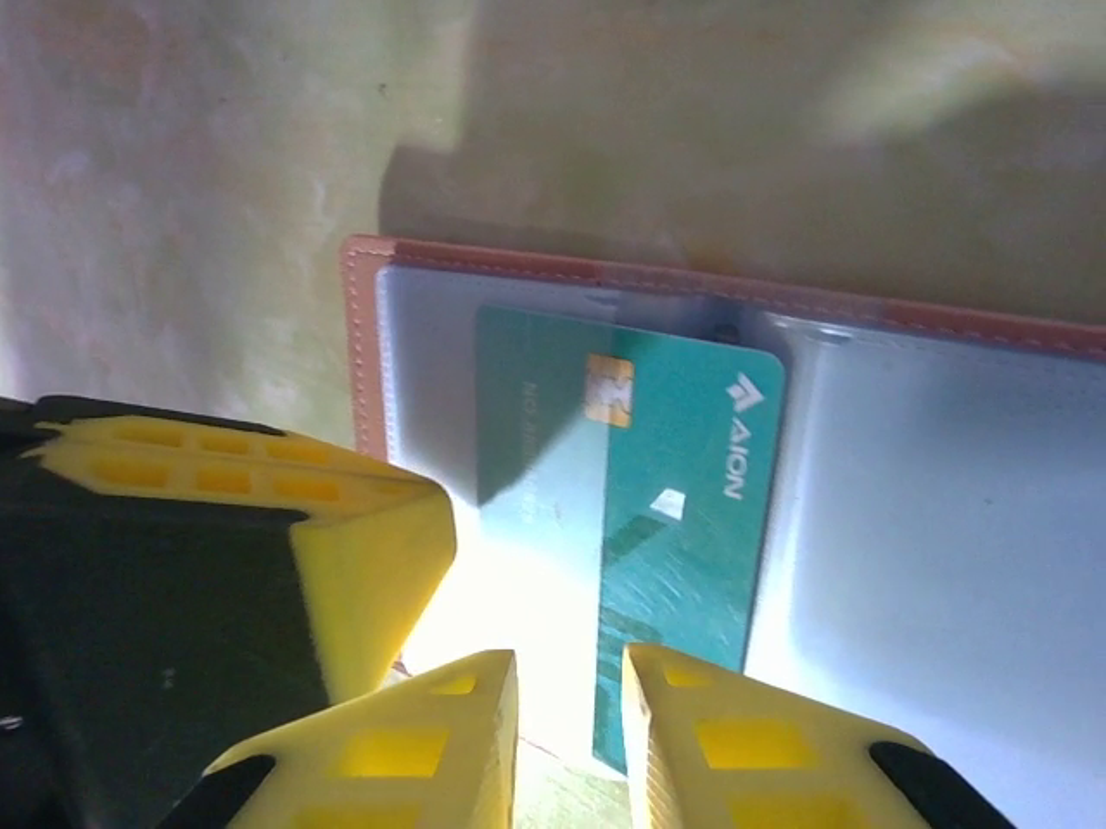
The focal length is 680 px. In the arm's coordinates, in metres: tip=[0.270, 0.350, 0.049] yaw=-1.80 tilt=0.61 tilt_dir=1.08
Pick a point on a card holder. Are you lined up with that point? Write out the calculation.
Card holder: at (930, 582)
Going straight down, the gripper lands at: (662, 586)
Offset right in the image ≈ 0.039 m
Offset up in the image ≈ 0.011 m
Image right, in the arm's axes = (cos(yaw), sin(yaw)) = (cos(-1.80), sin(-1.80)) = (-0.227, -0.974)
Image up, in the arm's axes = (-sin(yaw), cos(yaw)) = (0.974, -0.227)
Move = offset right × image right + offset up × image up = 0.039 × (-0.227, -0.974) + 0.011 × (0.974, -0.227) = (0.002, -0.040) m
Goal = tip + move = (0.270, 0.350) + (0.002, -0.040) = (0.272, 0.310) m
Length of the move = √(0.002² + (-0.040)²) = 0.040 m
Lined up (within 0.02 m)? 0.040 ≥ 0.02, so no
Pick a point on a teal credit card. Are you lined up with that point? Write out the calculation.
Teal credit card: at (628, 441)
Going straight down, the gripper lands at: (662, 586)
Offset right in the image ≈ -0.006 m
Offset up in the image ≈ 0.025 m
Image right, in the arm's axes = (cos(yaw), sin(yaw)) = (cos(-1.80), sin(-1.80)) = (-0.227, -0.974)
Image up, in the arm's axes = (-sin(yaw), cos(yaw)) = (0.974, -0.227)
Move = offset right × image right + offset up × image up = -0.006 × (-0.227, -0.974) + 0.025 × (0.974, -0.227) = (0.026, 0.000) m
Goal = tip + move = (0.270, 0.350) + (0.026, 0.000) = (0.296, 0.350) m
Length of the move = √(0.026² + 0.000²) = 0.026 m
Lined up (within 0.02 m)? 0.026 ≥ 0.02, so no
